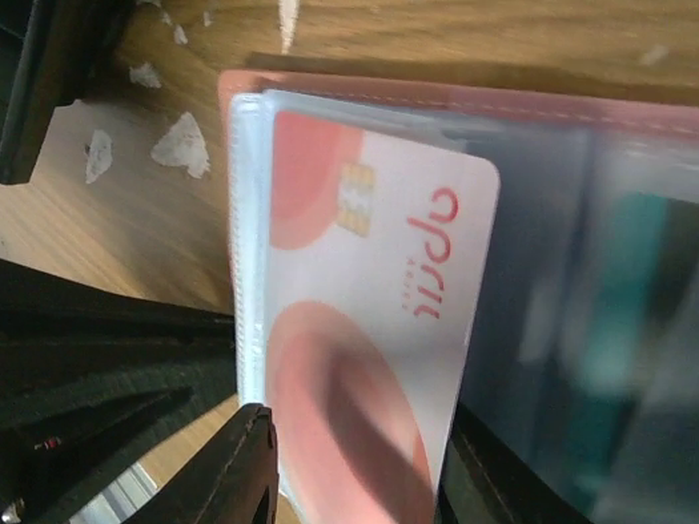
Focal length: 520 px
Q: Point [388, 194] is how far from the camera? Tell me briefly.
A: The z-distance from the camera to point [388, 194] is 78mm.
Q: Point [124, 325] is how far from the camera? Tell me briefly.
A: The z-distance from the camera to point [124, 325] is 131mm.
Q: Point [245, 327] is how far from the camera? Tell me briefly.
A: The z-distance from the camera to point [245, 327] is 124mm.
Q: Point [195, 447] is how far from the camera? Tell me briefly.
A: The z-distance from the camera to point [195, 447] is 203mm.
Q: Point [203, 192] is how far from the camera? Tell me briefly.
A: The z-distance from the camera to point [203, 192] is 149mm.
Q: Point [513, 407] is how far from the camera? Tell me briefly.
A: The z-distance from the camera to point [513, 407] is 87mm.
